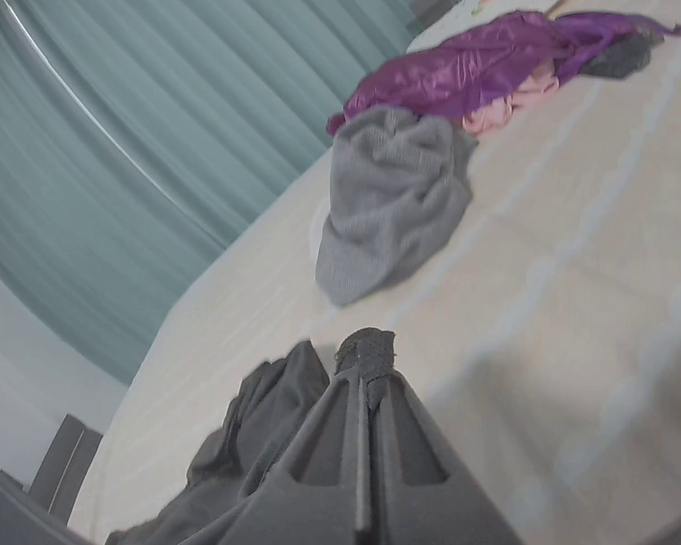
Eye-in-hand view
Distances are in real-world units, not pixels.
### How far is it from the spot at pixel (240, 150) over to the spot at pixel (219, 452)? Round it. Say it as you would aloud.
Fifty-five inches

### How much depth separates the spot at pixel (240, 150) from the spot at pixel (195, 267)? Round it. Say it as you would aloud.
Eleven inches

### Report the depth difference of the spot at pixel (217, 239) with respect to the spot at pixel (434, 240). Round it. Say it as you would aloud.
Fifty-two inches

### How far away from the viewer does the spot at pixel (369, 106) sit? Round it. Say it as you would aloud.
Twelve inches

